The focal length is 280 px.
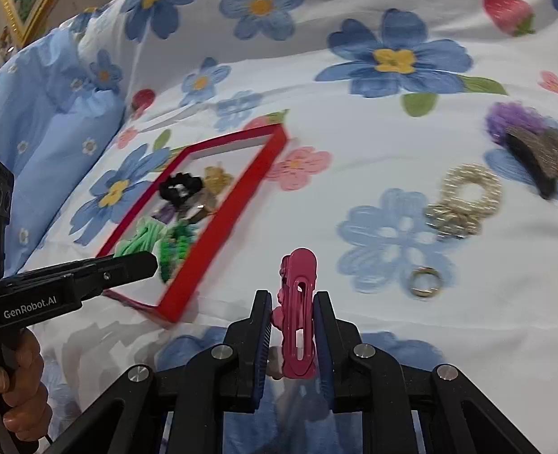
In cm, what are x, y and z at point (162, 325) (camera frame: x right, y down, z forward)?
(-10.1, 8.4, 21.3)

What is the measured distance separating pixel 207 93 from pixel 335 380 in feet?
2.039

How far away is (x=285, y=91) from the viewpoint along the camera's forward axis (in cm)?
45.5

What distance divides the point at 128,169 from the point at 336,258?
20.56 inches

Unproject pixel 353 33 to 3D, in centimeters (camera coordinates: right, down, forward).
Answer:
(14.0, -37.6, 42.7)

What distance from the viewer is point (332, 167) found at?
0.964 ft

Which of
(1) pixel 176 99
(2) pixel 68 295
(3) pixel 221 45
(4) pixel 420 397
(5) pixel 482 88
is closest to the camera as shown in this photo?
(4) pixel 420 397

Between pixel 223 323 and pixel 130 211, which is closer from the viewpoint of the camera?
pixel 223 323

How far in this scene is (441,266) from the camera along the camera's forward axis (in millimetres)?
176

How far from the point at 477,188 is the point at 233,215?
24.2 cm

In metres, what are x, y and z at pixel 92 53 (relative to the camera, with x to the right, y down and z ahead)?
(-0.604, -0.551, 0.604)

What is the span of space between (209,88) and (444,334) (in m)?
0.619

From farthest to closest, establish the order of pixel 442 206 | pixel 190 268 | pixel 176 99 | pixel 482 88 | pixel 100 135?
1. pixel 100 135
2. pixel 176 99
3. pixel 482 88
4. pixel 190 268
5. pixel 442 206

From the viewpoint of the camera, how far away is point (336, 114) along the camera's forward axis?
0.358m

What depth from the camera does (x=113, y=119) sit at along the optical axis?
0.685 metres

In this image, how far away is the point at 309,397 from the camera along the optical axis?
13.6 centimetres

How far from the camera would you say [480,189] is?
0.197 metres

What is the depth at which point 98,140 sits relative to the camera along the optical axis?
65.3 centimetres

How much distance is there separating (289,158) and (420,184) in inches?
6.58

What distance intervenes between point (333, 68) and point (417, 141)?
27.1cm

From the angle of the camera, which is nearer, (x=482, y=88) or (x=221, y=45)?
(x=482, y=88)

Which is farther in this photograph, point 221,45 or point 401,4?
point 221,45

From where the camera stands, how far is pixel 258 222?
28.0cm
